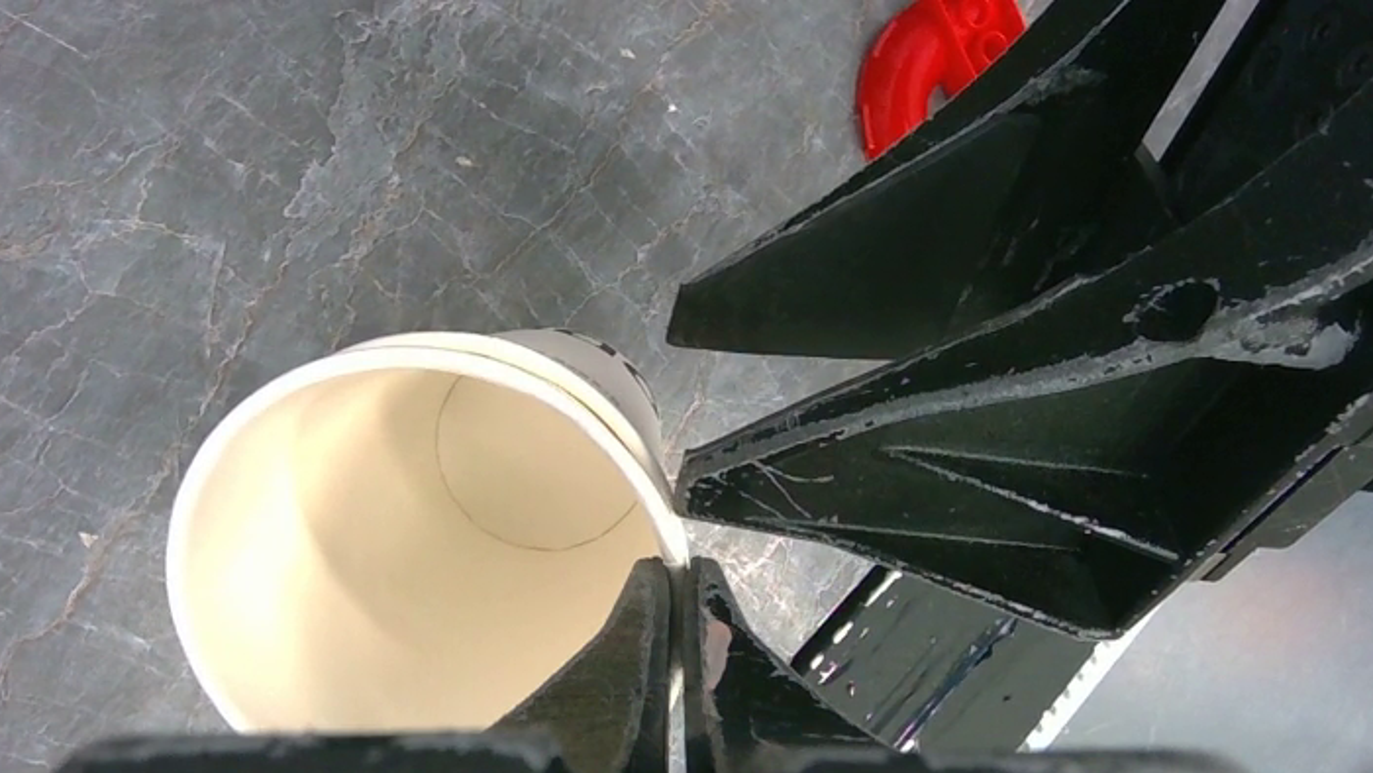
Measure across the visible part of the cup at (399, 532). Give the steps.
Real size ≈ 8.5 cm
Edges: (170, 539), (681, 524)
Size in the image = √((681 − 170)² + (539 − 524)²) = 511 px
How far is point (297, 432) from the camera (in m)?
0.154
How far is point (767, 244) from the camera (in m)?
0.161
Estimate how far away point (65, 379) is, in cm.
25.2
